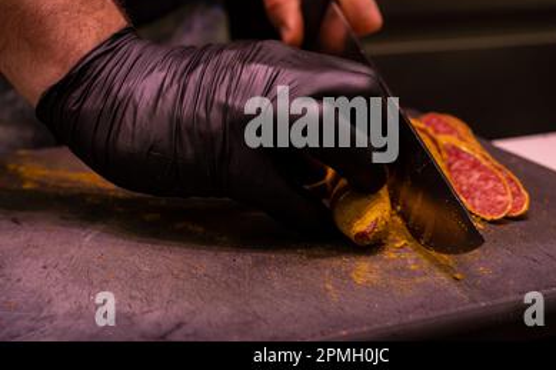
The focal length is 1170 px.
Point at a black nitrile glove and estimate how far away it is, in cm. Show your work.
Position in the image: (202, 120)
Endpoints: (42, 100), (382, 166)
Size in pixels = sqrt((382 - 42)**2 + (166 - 100)**2) = 346 px
Real size ~ 19.3 cm
Distance = focal length * real size / size in pixels = 1170 * 19.3 / 346 = 65.3 cm
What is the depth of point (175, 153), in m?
0.647
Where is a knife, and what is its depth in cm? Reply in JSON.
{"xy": [413, 156], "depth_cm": 64.5}
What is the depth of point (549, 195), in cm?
72.2
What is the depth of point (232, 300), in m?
0.590
